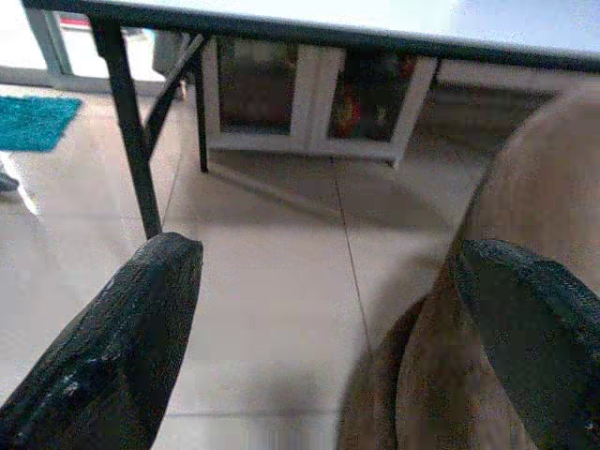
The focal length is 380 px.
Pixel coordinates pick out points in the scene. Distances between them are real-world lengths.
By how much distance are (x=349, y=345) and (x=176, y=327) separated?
2.853 ft

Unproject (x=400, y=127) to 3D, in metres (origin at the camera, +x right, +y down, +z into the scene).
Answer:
(0.323, -0.304, 1.229)

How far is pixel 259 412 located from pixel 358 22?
729mm

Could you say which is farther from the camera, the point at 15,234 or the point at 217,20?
the point at 15,234

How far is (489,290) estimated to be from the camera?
3.46 inches

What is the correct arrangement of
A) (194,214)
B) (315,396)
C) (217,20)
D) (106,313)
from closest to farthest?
(106,313), (217,20), (315,396), (194,214)

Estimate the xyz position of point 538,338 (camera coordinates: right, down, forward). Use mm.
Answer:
(45, 22, 71)

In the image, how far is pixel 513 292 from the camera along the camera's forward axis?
7.9cm

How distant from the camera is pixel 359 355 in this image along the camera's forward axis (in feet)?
2.898

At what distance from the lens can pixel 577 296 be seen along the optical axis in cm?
6.9

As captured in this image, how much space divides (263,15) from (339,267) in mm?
751

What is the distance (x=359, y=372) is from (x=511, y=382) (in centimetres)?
84.2

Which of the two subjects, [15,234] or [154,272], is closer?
[154,272]

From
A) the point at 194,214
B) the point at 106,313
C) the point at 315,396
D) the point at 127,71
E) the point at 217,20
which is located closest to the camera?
the point at 106,313

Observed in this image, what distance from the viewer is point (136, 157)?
0.590 meters

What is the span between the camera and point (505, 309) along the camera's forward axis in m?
0.081

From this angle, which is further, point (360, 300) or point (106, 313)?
point (360, 300)

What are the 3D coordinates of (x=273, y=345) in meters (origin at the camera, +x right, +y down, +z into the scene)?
(-0.062, 0.283, 0.873)

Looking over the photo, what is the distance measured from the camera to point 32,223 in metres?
1.024

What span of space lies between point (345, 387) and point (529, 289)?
0.843 m

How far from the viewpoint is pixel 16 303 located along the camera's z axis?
0.873m

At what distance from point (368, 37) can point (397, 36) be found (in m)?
0.031

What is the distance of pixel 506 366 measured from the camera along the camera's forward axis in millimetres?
82
